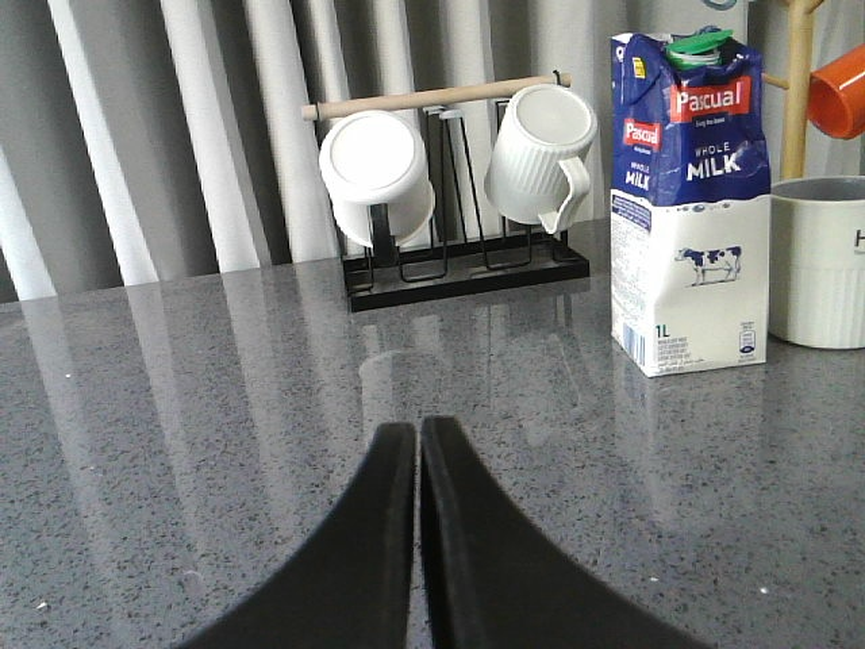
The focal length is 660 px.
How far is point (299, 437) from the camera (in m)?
0.408
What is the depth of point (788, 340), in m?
0.444
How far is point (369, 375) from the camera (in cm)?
47.5
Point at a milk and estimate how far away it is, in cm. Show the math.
Location: (689, 203)
Opposite edges: (611, 204), (769, 204)
Span in pixels = 769 − 611 = 158 px
Physical span ≈ 9.4 cm
Distance = focal length × physical span / span in pixels = 660 × 9.4 / 158 = 39.3 cm
